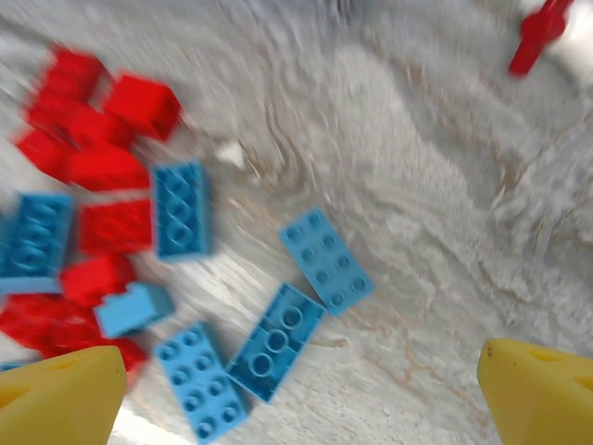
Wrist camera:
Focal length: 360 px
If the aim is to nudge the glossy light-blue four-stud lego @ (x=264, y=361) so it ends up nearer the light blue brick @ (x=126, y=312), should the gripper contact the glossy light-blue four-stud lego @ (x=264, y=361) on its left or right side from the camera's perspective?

right

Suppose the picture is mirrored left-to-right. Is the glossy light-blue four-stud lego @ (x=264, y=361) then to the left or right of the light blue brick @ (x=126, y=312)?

left

